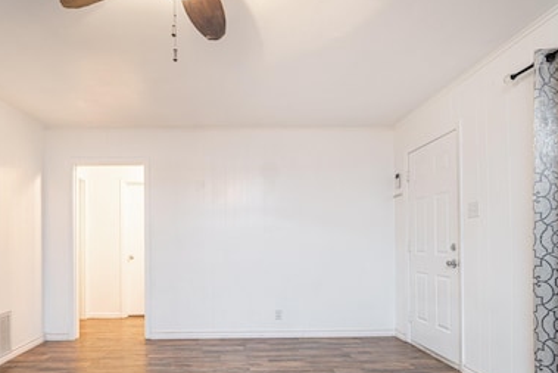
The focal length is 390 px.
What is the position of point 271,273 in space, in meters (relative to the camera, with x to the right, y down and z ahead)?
(-0.10, 1.04, 4.51)

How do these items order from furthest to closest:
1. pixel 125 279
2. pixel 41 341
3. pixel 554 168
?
pixel 125 279, pixel 41 341, pixel 554 168

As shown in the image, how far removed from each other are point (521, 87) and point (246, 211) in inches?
111

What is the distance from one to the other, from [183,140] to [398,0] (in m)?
2.89

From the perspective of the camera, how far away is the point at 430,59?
3.15m

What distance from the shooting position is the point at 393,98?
3.92 meters

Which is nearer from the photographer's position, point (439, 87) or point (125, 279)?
point (439, 87)

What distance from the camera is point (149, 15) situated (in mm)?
2377

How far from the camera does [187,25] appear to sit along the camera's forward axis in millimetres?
2486

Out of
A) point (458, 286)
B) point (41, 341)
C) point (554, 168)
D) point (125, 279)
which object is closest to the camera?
point (554, 168)

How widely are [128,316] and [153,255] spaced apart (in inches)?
76.1

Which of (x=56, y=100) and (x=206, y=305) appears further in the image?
(x=206, y=305)

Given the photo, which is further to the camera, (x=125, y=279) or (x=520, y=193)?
(x=125, y=279)

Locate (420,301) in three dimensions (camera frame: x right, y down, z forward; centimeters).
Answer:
(145, 121, 405)

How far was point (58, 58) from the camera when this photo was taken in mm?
2834

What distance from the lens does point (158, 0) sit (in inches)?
88.8

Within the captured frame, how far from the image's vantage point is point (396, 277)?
15.1ft

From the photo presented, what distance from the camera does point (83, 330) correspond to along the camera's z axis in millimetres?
4677

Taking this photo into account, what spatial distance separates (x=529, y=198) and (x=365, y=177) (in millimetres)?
2213

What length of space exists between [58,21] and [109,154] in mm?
2307

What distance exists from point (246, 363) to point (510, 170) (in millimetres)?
2606

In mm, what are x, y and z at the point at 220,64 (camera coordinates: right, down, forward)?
(-453, -889, 3046)

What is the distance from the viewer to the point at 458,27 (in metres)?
2.70
